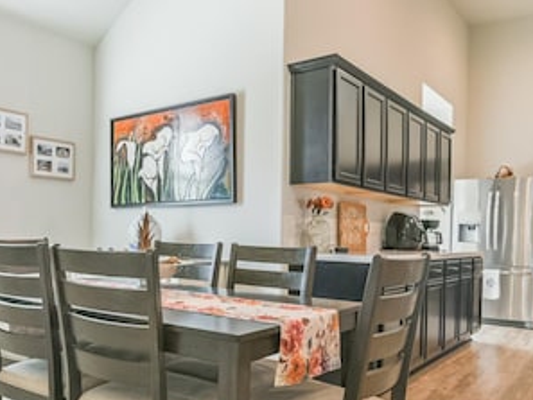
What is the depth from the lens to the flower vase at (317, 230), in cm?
378.1
